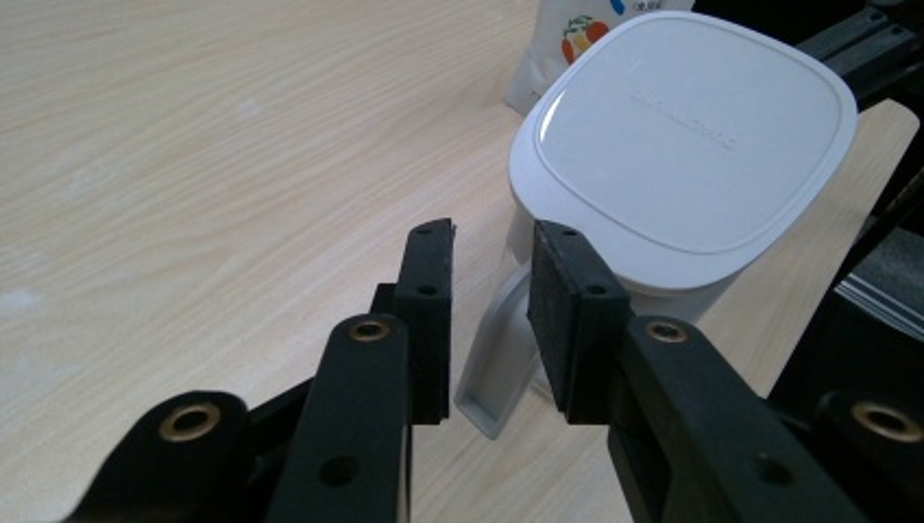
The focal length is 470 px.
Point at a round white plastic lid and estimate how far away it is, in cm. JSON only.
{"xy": [685, 136], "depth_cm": 13.4}
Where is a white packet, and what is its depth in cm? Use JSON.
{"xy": [548, 59], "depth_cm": 30.2}
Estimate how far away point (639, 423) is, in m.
0.074
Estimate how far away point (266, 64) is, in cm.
34.8
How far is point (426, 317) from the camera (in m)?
0.080
